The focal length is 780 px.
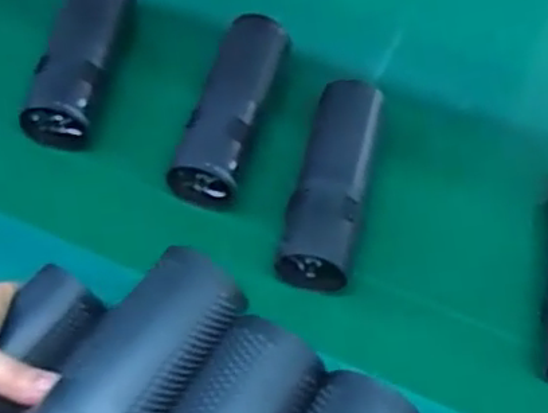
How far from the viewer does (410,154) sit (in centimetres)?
61.4

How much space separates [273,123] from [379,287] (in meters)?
0.168

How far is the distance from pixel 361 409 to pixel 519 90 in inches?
20.34

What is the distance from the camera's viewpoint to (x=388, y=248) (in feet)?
1.906

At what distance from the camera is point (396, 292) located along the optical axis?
1.865 feet

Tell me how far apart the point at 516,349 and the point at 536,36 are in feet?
1.209

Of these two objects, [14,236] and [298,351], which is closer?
[298,351]

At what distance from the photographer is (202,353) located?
38.0 cm

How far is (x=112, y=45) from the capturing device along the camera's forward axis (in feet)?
2.227

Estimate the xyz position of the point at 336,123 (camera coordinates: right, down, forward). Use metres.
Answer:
(0.048, -0.064, 0.593)

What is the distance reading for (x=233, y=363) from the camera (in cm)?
37.2

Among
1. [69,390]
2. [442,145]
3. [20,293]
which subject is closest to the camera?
[69,390]

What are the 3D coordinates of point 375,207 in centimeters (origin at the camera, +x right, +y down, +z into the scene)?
(7.7, 0.1, 58.8)

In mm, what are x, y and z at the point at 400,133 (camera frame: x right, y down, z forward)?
(101, -58, 615)

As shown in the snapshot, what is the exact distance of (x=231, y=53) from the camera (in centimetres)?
62.6

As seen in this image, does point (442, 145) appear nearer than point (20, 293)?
No

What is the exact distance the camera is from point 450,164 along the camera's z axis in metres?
0.623

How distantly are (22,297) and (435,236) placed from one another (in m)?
0.303

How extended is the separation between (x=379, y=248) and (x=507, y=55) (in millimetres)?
315

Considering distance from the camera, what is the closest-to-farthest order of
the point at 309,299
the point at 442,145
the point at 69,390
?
the point at 69,390 < the point at 309,299 < the point at 442,145

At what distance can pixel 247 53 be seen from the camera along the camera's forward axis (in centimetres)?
62.3

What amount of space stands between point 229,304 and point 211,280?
15mm

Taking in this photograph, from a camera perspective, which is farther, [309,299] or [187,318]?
[309,299]
